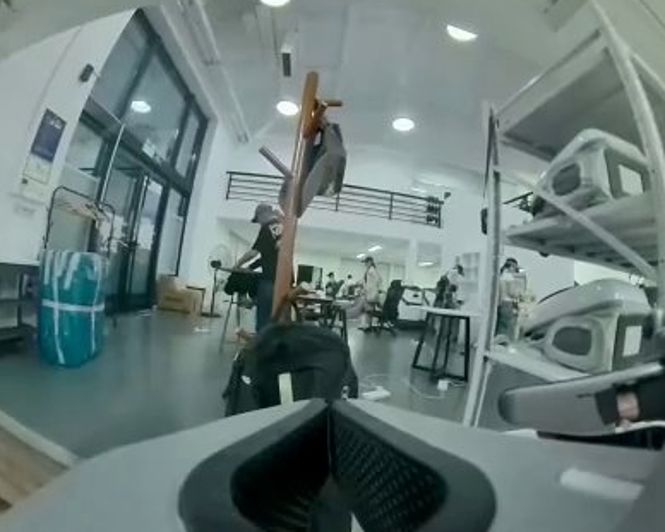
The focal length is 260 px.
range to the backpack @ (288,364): 46.0 cm
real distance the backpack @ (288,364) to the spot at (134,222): 441.7 cm
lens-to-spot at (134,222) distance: 350.6 cm
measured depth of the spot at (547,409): 11.5 cm
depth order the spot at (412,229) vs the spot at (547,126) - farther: the spot at (412,229)
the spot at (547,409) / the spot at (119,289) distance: 463.6 cm
